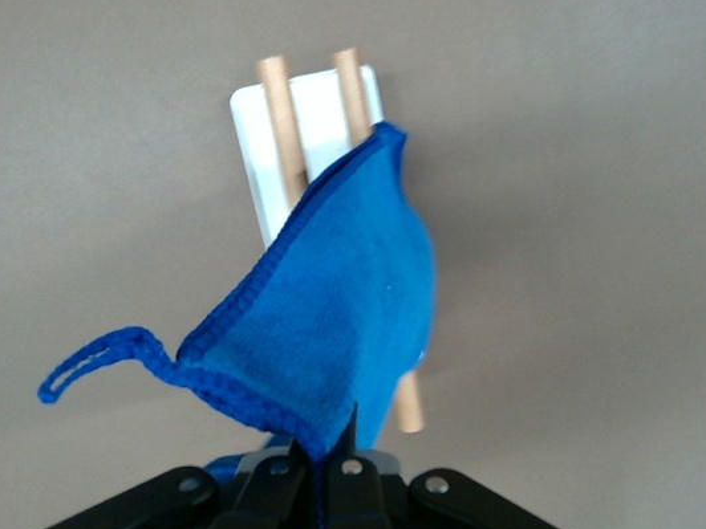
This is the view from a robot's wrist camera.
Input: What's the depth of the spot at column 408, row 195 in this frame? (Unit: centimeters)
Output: 40.9
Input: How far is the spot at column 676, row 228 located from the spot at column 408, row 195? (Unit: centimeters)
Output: 24.1
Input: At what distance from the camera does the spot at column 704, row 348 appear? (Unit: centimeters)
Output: 46.9
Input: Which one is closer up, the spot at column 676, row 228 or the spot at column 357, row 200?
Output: spot at column 357, row 200
